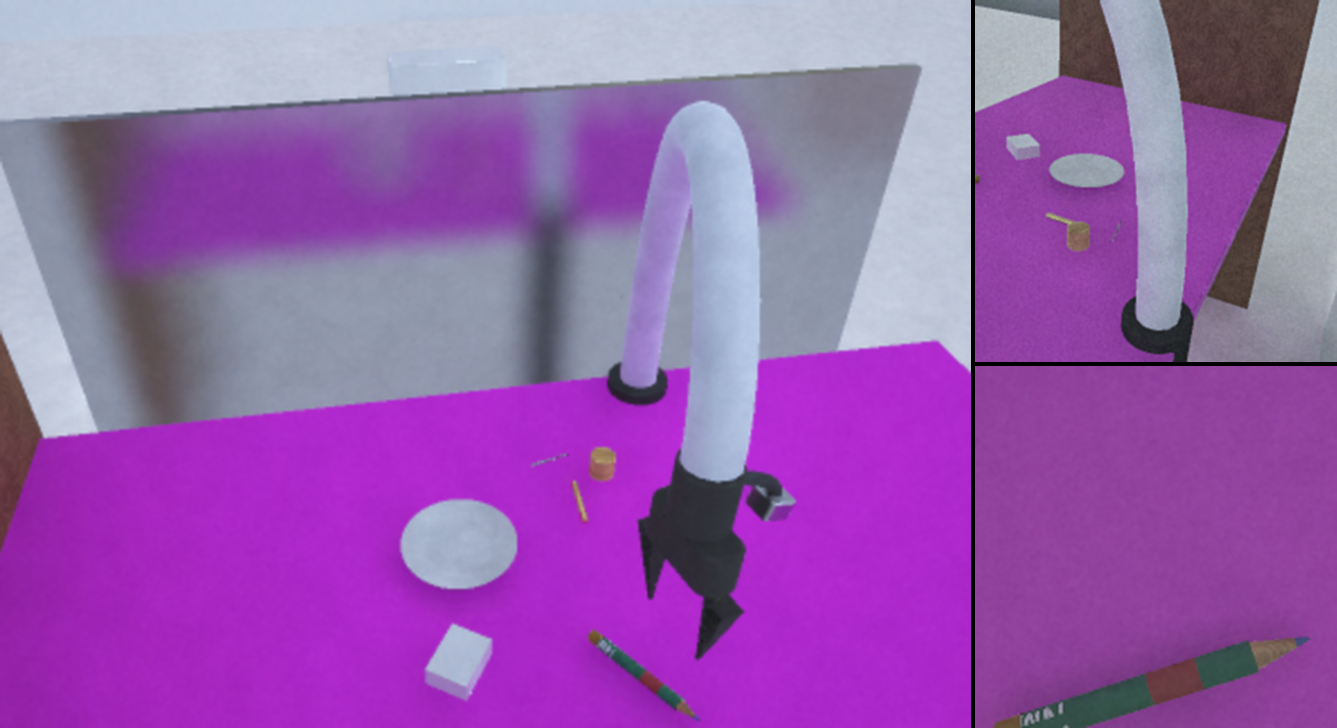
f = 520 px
### The spot at (1267, 692) is how far from the camera?
22.9 centimetres

### How far is the marker seen at (1139, 692) from me, looking through this camera?
21.4 centimetres

### Give me the range from the camera to the spot at (982, 433).
20.5 centimetres

### What is the depth value of the spot at (1282, 530)?
21.3 centimetres

### How far into the scene is the spot at (1130, 675), counting from the camera?
22.7 centimetres

### What's the camera depth reading for the spot at (1040, 619)?
22.2 centimetres

